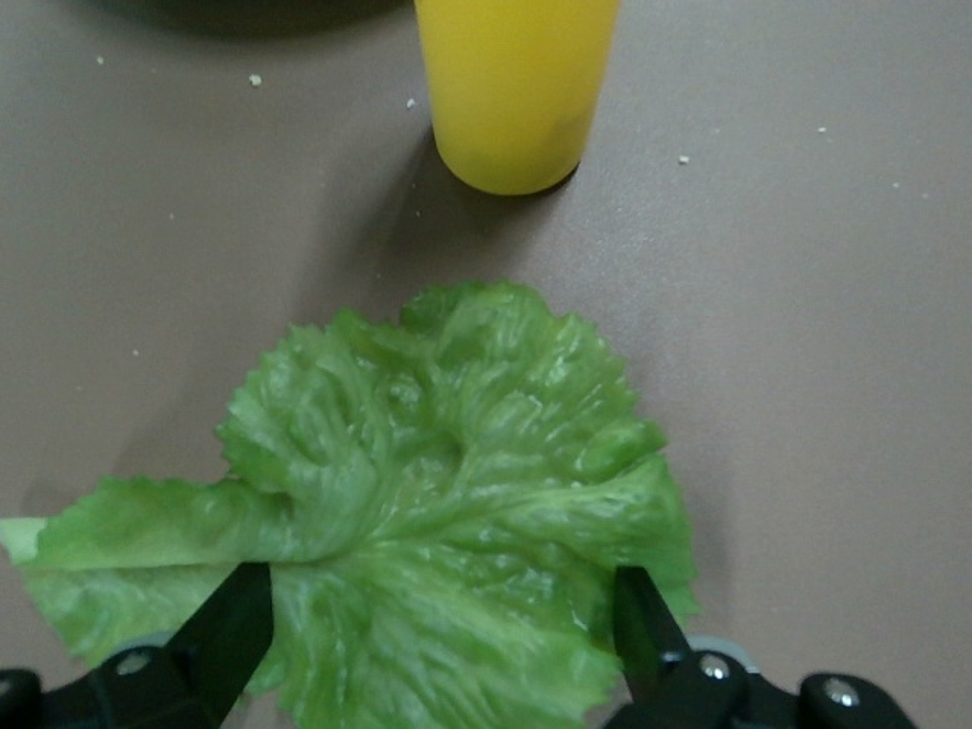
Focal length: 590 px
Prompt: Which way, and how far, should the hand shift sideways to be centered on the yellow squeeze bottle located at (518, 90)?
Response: Right: 1.7 cm.

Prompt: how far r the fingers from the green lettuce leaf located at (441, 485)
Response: 4.0 cm.

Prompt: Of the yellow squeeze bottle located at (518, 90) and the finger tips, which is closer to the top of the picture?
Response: The yellow squeeze bottle located at (518, 90).

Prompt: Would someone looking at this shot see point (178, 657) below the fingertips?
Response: Yes.

